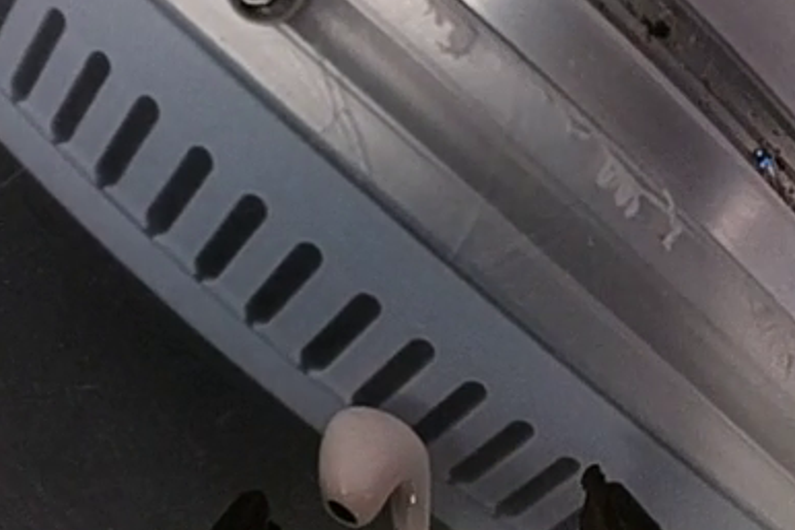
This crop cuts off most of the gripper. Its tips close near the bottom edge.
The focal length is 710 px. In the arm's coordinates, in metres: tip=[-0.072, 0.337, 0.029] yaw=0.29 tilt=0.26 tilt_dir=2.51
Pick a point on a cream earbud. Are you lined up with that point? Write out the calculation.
Cream earbud: at (373, 462)
Where the gripper would land: (445, 455)
Gap right in the picture ≈ -0.010 m
Gap up in the picture ≈ 0.005 m
Picture right, in the arm's axes = (cos(yaw), sin(yaw)) = (cos(0.29), sin(0.29)) = (0.958, 0.286)
Picture up, in the arm's axes = (-sin(yaw), cos(yaw)) = (-0.286, 0.958)
Move = gap right × picture right + gap up × picture up = -0.010 × (0.958, 0.286) + 0.005 × (-0.286, 0.958) = (-0.011, 0.002) m
Target = tip + move = (-0.072, 0.337) + (-0.011, 0.002) = (-0.083, 0.339) m
Distance to move = √((-0.011)² + 0.002²) = 0.011 m
Lined up (within 0.02 m)? 0.011 < 0.02, so yes
